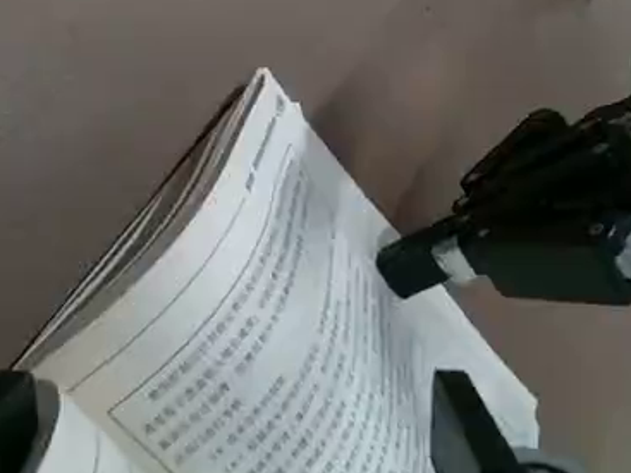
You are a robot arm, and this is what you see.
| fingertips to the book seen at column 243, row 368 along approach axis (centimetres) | 4.6 |
